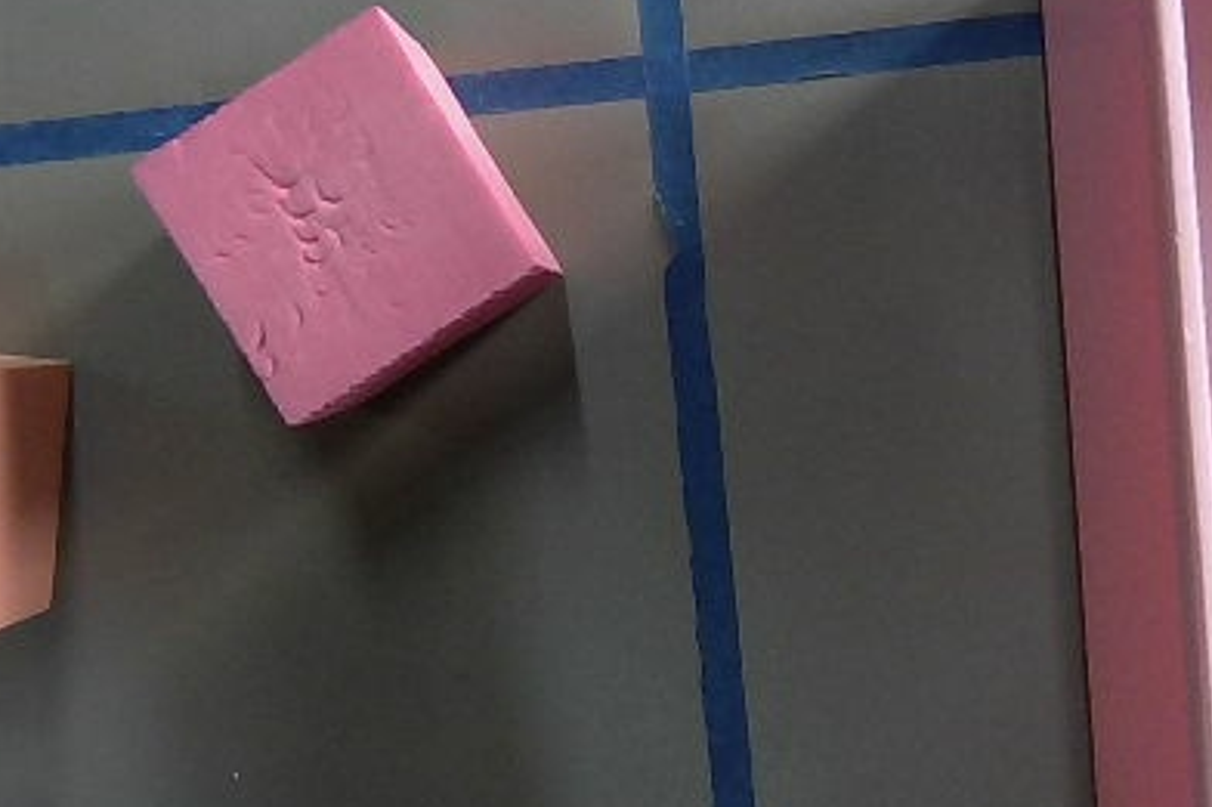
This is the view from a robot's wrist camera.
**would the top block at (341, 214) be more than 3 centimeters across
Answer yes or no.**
Yes.

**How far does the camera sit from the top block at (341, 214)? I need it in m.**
Around 0.283 meters.

